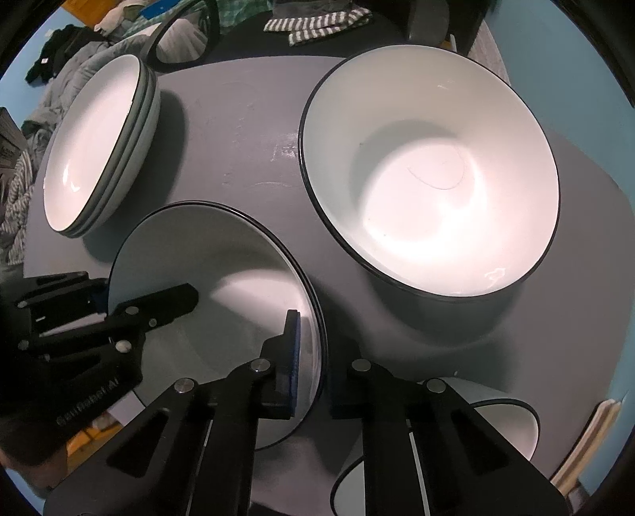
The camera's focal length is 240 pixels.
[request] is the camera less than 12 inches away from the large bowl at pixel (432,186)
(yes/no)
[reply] Yes
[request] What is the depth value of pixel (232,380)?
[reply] 2.8 inches
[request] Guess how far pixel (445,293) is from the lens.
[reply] 2.7 inches
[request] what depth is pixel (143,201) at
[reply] 6.5 inches
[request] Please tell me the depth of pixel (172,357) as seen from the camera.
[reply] 4.9 inches
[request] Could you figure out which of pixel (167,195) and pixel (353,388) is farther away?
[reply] Pixel (167,195)
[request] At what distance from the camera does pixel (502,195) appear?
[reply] 3.7 inches
